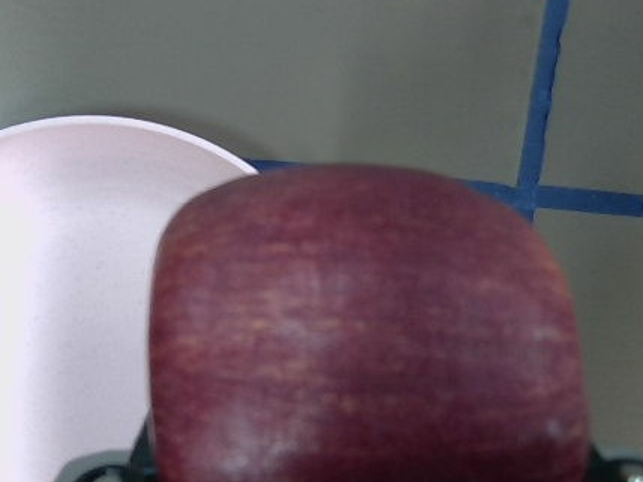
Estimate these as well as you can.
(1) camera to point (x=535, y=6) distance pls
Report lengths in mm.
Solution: Approximately 294 millimetres
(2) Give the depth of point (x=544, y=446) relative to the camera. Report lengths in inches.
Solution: Approximately 4.1 inches
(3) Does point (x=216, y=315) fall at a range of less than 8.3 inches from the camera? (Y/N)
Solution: Y
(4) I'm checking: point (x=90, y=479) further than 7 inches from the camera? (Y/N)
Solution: N
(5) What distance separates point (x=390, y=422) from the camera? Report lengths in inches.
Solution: Approximately 3.8 inches
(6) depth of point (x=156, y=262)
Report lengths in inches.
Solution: Approximately 4.5 inches
